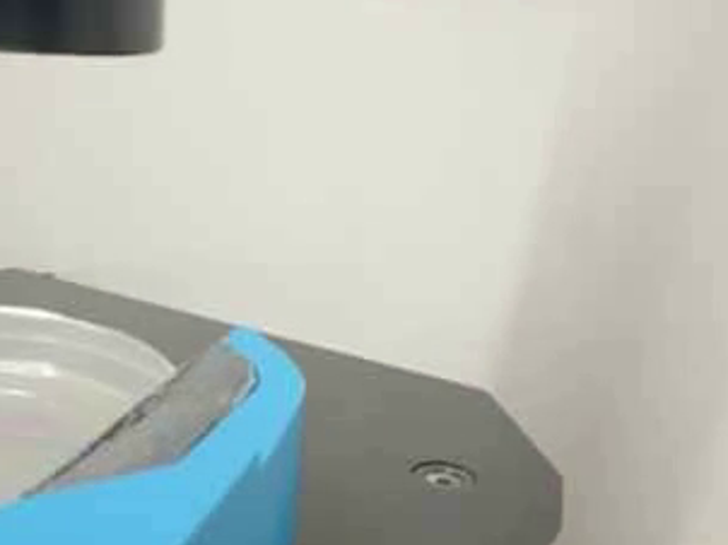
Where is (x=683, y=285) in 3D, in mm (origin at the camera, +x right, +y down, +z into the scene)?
(111, 5, 380)

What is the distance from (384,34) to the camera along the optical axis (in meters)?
0.381

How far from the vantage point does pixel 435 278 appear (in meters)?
0.408

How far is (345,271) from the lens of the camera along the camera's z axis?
0.419 m

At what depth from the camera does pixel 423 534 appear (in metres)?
0.166

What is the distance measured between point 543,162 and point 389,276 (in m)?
0.074

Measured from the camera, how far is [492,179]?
389 mm

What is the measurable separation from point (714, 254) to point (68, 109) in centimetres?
26.9

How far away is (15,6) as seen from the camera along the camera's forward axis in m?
0.157

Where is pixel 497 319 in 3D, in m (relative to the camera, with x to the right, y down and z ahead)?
(0.051, 0.018, 0.407)

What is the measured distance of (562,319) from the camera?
0.399m

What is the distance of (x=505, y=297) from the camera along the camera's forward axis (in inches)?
15.86

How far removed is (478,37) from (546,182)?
5.7 cm

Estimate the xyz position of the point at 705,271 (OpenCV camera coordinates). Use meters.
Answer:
(0.116, -0.001, 0.375)

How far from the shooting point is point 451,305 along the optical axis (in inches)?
16.15
